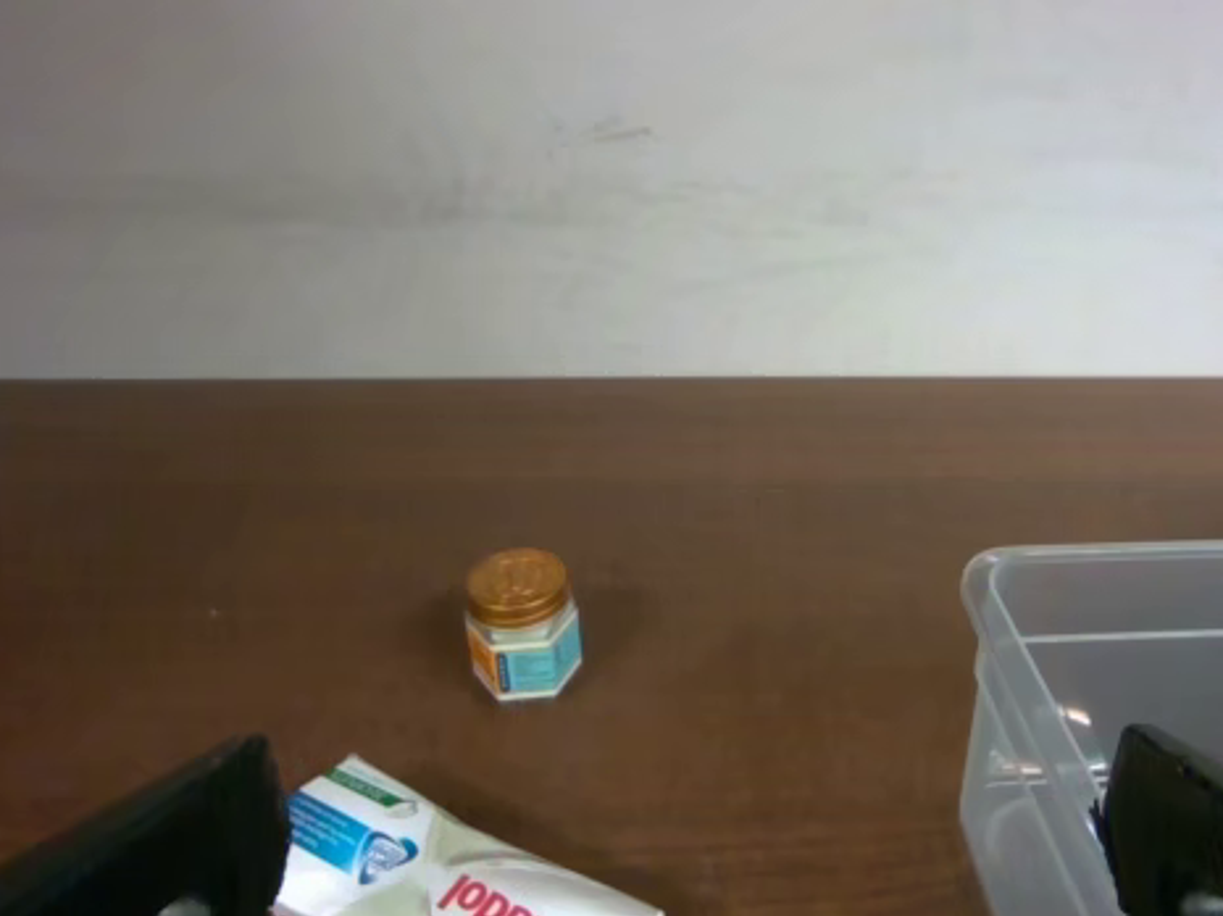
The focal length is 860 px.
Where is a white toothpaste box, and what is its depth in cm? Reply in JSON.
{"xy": [403, 880], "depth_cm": 23.9}
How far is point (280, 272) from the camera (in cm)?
59.3
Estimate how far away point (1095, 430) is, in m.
0.561
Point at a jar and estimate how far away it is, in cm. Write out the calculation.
Location: (522, 609)
Edges: (513, 552), (532, 698)
Span in pixels = √((532 − 513)² + (698 − 552)²) = 147 px
Real span ≈ 5.8 cm
Distance from the camera = focal length × real span / span in pixels = 860 × 5.8 / 147 = 33.9 cm
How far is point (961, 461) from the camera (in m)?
0.521
